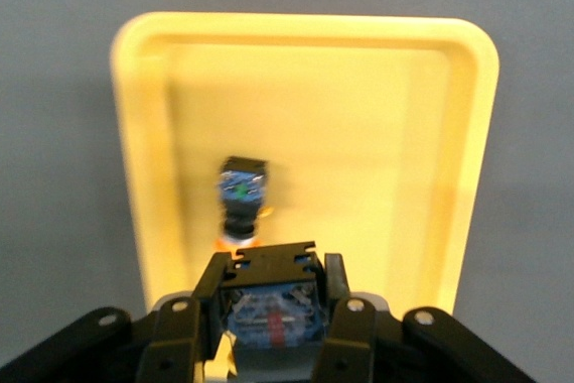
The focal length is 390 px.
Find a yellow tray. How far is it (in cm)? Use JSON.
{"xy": [365, 110], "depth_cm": 30.5}
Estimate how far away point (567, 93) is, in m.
0.295
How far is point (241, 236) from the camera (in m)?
0.311
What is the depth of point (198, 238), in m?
0.352
